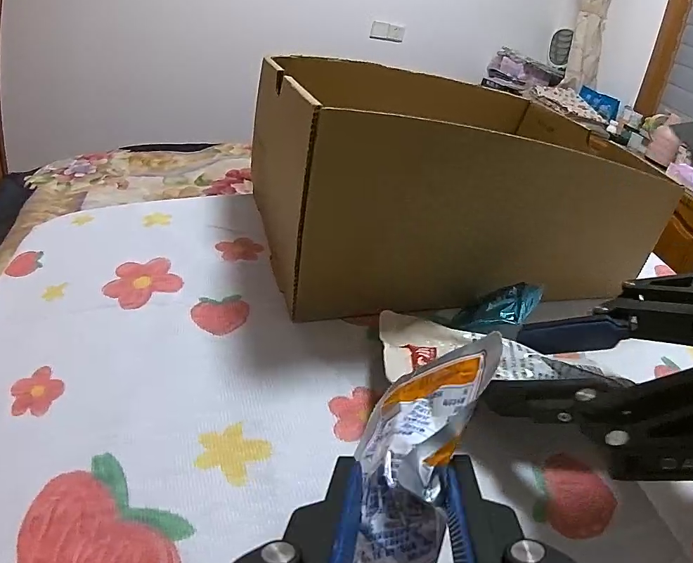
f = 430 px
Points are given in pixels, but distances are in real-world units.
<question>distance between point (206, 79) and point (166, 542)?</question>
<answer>About 79.1 inches.</answer>
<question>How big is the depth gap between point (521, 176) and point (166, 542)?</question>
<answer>3.6 inches, approximately.</answer>
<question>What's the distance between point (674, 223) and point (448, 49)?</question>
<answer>56.3 inches or so.</answer>
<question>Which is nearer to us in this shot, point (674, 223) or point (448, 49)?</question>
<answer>Point (674, 223), it seems.</answer>
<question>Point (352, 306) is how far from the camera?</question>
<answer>Roughly 9.8 inches from the viewpoint.</answer>
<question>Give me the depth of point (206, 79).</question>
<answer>Approximately 69.1 inches.</answer>
